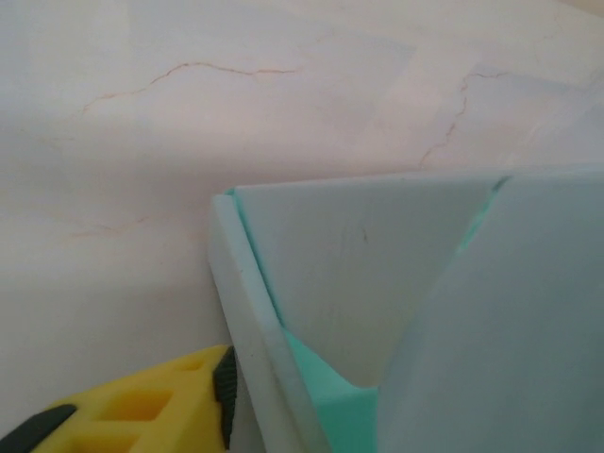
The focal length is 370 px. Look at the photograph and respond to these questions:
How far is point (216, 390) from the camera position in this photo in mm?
81

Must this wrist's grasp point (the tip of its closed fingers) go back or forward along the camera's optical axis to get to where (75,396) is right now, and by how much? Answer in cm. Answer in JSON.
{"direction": "back", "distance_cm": 2.6}

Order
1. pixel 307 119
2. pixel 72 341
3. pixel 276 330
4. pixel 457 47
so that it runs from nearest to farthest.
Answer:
pixel 276 330, pixel 72 341, pixel 307 119, pixel 457 47

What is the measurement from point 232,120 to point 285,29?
105mm

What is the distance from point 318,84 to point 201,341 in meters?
0.177

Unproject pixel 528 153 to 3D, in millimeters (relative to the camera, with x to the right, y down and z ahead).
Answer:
(177, -57, 289)

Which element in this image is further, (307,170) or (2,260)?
(307,170)

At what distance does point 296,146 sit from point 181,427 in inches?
6.54

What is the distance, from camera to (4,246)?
132 mm

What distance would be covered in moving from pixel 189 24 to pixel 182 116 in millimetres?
79

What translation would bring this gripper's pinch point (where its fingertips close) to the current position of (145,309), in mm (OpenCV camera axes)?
(-60, -4, 45)

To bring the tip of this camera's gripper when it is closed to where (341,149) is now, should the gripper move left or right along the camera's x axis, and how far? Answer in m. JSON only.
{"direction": "right", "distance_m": 0.021}

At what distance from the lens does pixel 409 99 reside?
26.9 cm

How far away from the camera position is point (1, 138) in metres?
0.152

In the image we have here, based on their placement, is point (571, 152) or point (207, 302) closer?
point (207, 302)

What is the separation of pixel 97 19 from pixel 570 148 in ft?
1.203

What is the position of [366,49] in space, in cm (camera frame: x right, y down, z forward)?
(4.9, -13.6, 28.4)

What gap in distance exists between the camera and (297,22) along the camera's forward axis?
10.66 inches

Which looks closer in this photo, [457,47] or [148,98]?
[148,98]

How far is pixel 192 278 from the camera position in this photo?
0.150m

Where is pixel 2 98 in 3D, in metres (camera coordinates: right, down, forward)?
(-0.132, -0.056, 0.161)

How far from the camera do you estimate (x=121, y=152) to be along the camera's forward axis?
168mm

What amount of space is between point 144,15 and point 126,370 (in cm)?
20.0

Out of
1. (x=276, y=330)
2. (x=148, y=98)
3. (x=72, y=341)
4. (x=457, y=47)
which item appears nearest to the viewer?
(x=276, y=330)

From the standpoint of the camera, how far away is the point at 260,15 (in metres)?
0.259

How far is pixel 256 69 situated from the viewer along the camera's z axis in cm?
22.9

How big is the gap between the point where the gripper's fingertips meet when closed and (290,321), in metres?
0.014
